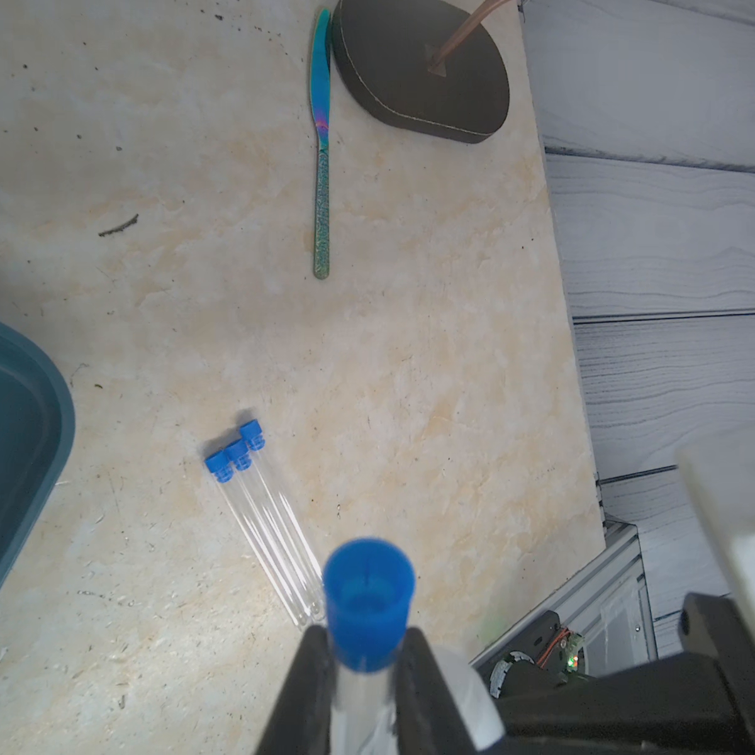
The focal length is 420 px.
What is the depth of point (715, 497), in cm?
7.1
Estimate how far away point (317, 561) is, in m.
0.36
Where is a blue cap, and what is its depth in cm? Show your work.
Position in the image: (367, 570)
Endpoints: (327, 610), (410, 600)
Apparent size = sqrt((410 - 327)**2 + (610 - 600)**2) = 84 px
Actual size ~ 1.4 cm
Distance = focal length * actual size / apparent size = 420 * 1.4 / 84 = 7.0 cm
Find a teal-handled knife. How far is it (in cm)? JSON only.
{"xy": [321, 82], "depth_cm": 37.2}
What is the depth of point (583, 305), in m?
0.60
